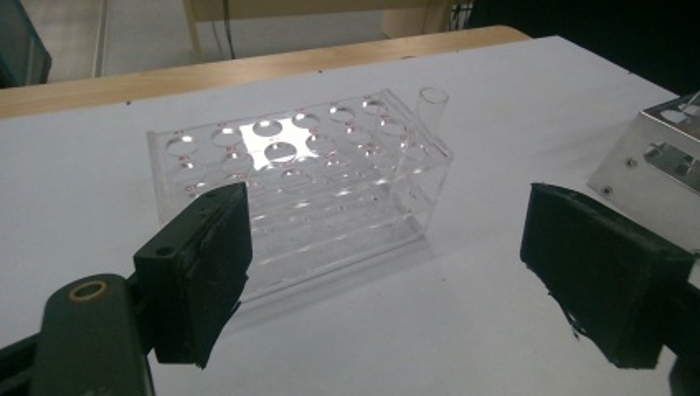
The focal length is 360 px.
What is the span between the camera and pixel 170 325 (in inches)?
2.66

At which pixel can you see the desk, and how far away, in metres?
[463,329], 0.208 metres

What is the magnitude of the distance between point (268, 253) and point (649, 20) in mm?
1101

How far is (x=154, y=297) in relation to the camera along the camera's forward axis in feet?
0.21

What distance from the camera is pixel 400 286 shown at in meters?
0.22

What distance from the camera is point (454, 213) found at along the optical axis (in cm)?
27.2

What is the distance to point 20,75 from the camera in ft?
4.09

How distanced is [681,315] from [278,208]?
14.6 centimetres

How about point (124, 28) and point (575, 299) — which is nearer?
point (575, 299)

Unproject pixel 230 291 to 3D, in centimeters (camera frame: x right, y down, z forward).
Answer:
(-2.8, 2.2, 8.3)

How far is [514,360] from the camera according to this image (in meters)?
0.20

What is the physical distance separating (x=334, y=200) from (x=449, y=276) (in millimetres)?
98

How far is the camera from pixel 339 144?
0.20 metres

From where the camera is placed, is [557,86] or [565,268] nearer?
[565,268]

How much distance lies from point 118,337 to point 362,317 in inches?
6.67

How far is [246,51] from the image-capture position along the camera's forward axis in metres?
1.95

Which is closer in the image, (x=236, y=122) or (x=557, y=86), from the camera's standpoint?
(x=236, y=122)

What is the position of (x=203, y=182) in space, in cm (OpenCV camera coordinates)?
(-7.2, -0.8, 17.7)
